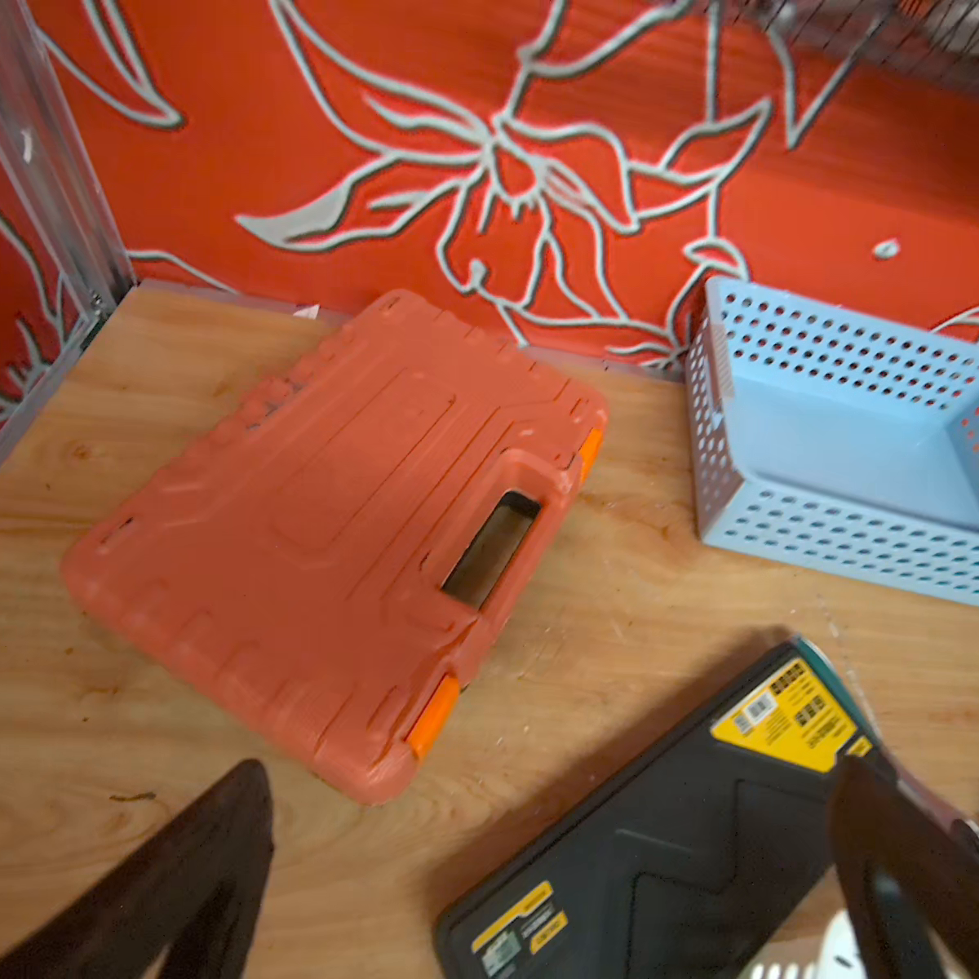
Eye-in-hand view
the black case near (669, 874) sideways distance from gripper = Right: 5.8 centimetres.
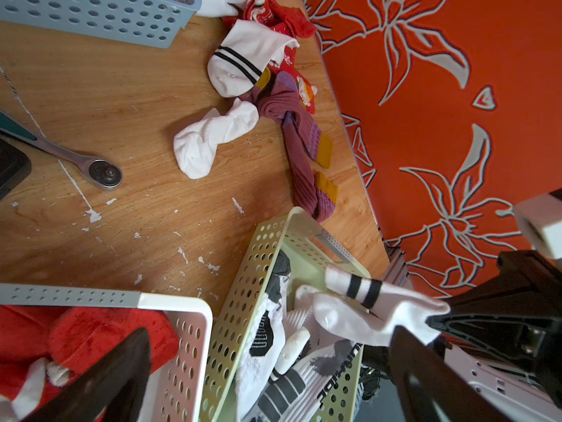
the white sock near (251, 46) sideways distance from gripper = Left: 2.4 centimetres.
